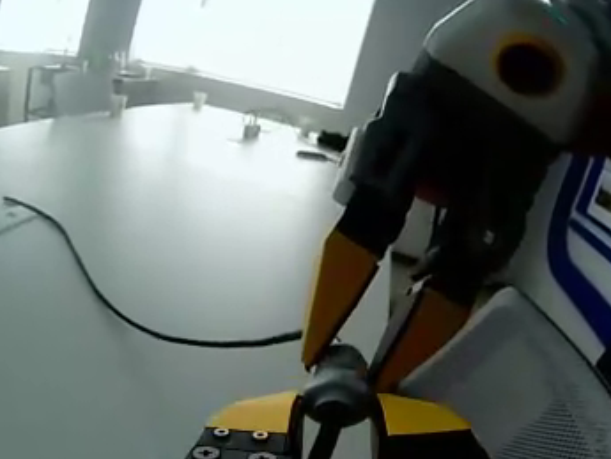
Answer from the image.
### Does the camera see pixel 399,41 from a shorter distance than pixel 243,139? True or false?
False.

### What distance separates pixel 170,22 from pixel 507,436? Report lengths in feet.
Roughly 10.7 feet.

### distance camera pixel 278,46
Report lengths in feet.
Roughly 8.0 feet.

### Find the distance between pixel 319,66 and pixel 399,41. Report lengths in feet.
Roughly 1.9 feet.

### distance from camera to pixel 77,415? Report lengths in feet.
Roughly 0.8 feet.

